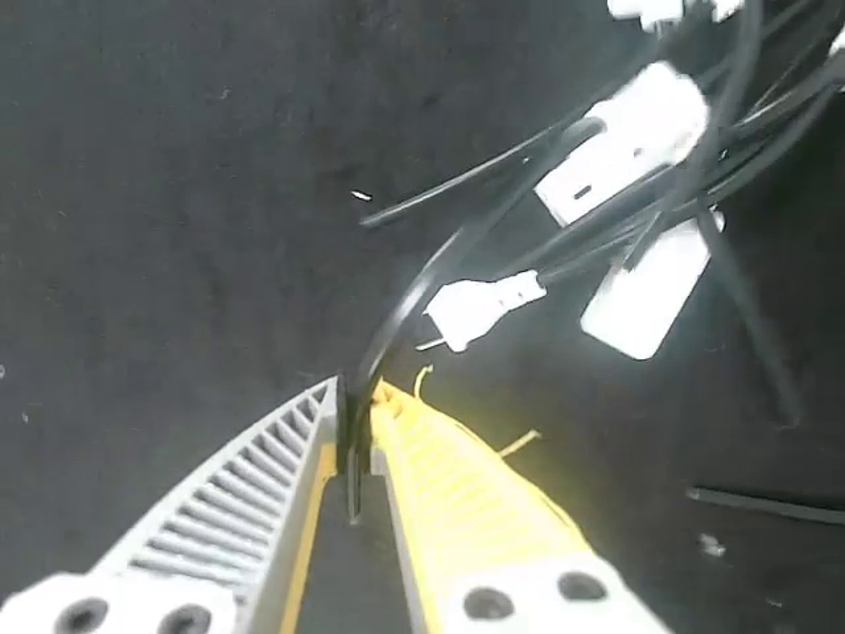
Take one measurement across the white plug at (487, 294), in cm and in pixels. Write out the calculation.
True span ≈ 3.5 cm
Edges: (437, 329), (520, 272)
Span in the image = √((520 - 437)² + (329 - 272)²) = 101 px
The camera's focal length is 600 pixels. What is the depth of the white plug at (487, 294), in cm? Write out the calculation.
Distance from the camera = focal length · true span / span in the image = 600 · 3.5 / 101 = 20.8 cm
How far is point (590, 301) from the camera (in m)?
0.20
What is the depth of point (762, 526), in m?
0.20
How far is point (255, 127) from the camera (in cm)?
22.2
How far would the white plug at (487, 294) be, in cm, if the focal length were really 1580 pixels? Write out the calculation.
Distance from the camera = focal length · true span / span in the image = 1580 · 3.5 / 101 = 54.8 cm
